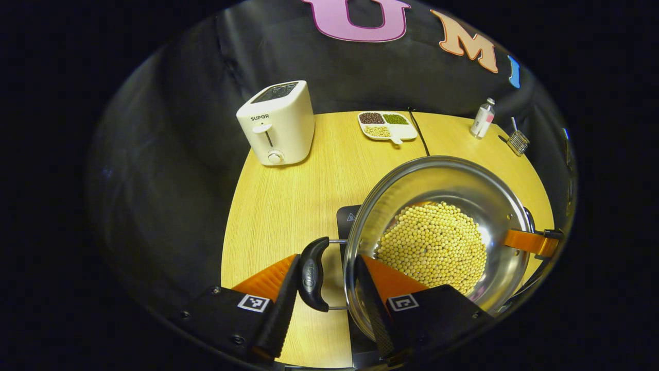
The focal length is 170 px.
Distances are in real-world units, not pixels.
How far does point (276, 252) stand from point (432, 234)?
0.235m

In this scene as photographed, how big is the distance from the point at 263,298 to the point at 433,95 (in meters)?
0.698

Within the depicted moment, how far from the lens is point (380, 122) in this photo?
41.3cm

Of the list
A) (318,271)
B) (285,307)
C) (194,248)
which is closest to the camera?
(285,307)

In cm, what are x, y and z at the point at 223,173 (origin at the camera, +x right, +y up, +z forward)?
(-28.1, 4.2, 37.1)

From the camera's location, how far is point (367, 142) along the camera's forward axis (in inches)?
15.08

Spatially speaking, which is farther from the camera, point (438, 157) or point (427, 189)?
point (427, 189)

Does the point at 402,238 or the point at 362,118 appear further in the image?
the point at 362,118

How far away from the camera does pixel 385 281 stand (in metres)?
0.087

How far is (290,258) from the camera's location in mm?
126

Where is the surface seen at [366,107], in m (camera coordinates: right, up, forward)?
(0.134, 0.324, 0.514)

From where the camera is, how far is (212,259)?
28.1cm

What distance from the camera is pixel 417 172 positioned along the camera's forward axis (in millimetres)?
153

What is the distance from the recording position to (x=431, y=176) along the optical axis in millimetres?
165

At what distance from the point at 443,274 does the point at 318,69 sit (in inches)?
23.85

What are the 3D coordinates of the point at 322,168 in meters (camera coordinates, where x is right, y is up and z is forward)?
(-0.015, 0.046, 0.344)

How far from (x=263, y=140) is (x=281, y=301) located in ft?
0.939

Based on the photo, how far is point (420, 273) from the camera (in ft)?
0.482

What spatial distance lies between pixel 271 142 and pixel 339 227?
0.690 feet

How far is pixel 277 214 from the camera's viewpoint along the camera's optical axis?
11.25 inches

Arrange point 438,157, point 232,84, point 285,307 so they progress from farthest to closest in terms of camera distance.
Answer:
point 232,84 > point 438,157 > point 285,307

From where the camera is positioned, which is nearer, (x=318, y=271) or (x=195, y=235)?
(x=318, y=271)

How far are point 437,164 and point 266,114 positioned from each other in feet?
0.846
